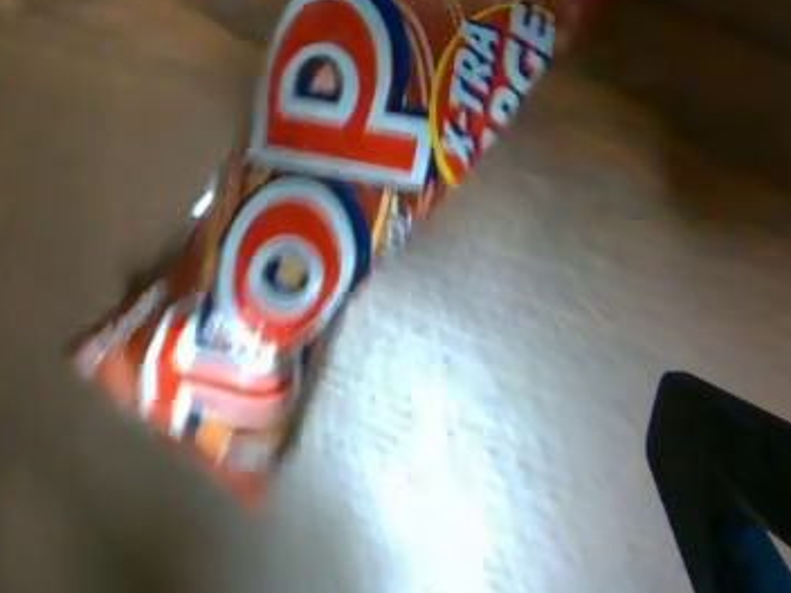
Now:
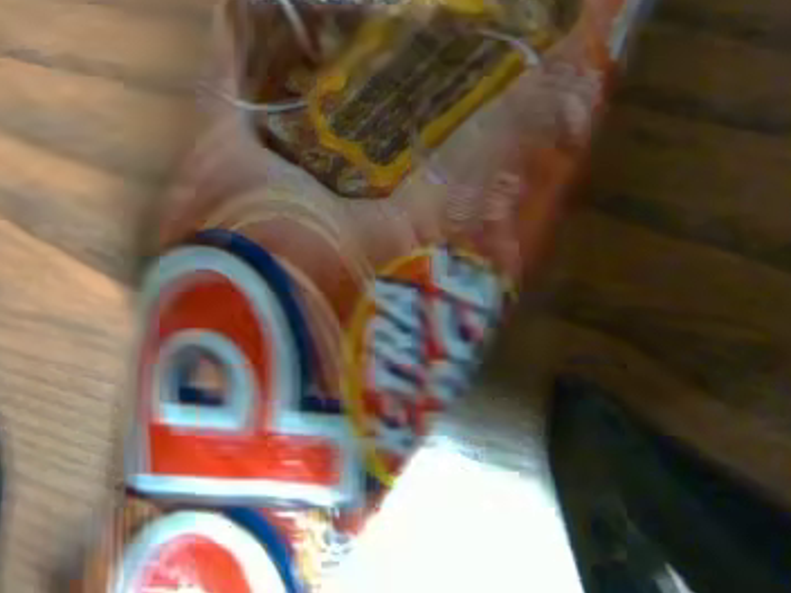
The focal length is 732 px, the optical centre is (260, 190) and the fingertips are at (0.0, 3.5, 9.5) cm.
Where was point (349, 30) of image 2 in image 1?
out of view
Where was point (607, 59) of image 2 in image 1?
out of view
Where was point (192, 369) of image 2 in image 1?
[314, 72]
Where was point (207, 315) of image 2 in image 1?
[334, 33]
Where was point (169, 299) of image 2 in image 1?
[306, 18]
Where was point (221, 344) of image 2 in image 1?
[340, 56]
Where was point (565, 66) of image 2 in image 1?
out of view
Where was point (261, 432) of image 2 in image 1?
[359, 125]
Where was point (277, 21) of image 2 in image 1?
out of view
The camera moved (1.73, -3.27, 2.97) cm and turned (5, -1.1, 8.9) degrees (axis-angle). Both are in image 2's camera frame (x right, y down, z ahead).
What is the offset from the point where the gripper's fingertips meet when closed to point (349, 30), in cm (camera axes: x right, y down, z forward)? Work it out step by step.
Match in image 1: out of view, so can't triangulate
Depth ~ 8.3 cm
Right of the camera = (x - centre x) * depth / focal length = (349 - 260) * 8.3 / 732 = 1.0 cm
Down from the camera = (y - centre y) * depth / focal length = (30 - 190) * 8.3 / 732 = -1.8 cm
Offset = (right, down, depth) - fingertips = (1.0, -1.8, 8.3) - (0.0, 3.5, 9.5) = (1.0, -5.3, -1.2) cm
Between the fingers? no
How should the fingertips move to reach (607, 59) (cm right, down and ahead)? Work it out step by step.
Match in image 1: out of view, so can't triangulate
Depth ~ 8.2 cm
Right of the camera = (x - centre x) * depth / focal length = (607 - 260) * 8.2 / 732 = 3.9 cm
Down from the camera = (y - centre y) * depth / focal length = (59 - 190) * 8.2 / 732 = -1.5 cm
Offset = (right, down, depth) - fingertips = (3.9, -1.5, 8.2) - (0.0, 3.5, 9.5) = (3.9, -5.0, -1.3) cm
Between the fingers? no
